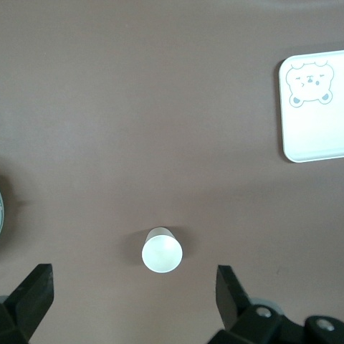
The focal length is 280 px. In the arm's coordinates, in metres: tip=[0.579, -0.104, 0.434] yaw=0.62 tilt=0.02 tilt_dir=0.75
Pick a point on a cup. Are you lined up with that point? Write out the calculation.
Cup: pixel (163, 250)
Where the gripper would land: (144, 186)
Offset right in the image ≈ 0.035 m
Offset up in the image ≈ -0.110 m
Image right, in the arm's axes = (cos(yaw), sin(yaw)) = (cos(0.62), sin(0.62)) = (0.814, 0.581)
Image up, in the arm's axes = (-sin(yaw), cos(yaw)) = (-0.581, 0.814)
Move = offset right * image right + offset up * image up = 0.035 * (0.814, 0.581) + (-0.110) * (-0.581, 0.814) = (0.092, -0.069) m
New position = tip + move = (0.579, -0.104) + (0.092, -0.069) = (0.671, -0.173) m
Length of the move = sqrt(0.092^2 + (-0.069)^2) = 0.115 m
Lined up (within 0.02 m)? 0.115 >= 0.02, so no
